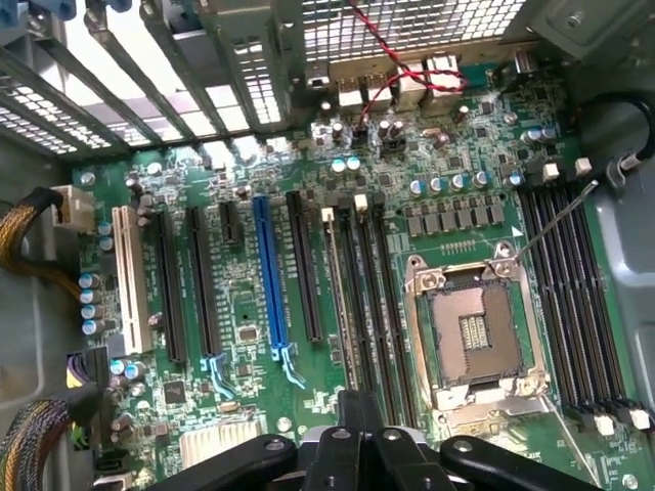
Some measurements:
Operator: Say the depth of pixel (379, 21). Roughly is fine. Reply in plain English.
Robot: Approximately 20 cm.
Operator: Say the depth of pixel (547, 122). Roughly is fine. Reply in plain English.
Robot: Approximately 26 cm.
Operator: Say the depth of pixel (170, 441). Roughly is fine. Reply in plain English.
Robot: Approximately 23 cm.
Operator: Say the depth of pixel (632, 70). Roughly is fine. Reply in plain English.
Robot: Approximately 21 cm.
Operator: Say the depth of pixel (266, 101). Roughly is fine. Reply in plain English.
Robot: Approximately 22 cm.
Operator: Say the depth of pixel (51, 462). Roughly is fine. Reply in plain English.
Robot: Approximately 21 cm.
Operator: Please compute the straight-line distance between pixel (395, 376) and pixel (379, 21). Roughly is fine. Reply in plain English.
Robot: Straight line: 19 cm.
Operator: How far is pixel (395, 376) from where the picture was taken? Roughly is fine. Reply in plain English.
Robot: 24 cm, roughly.
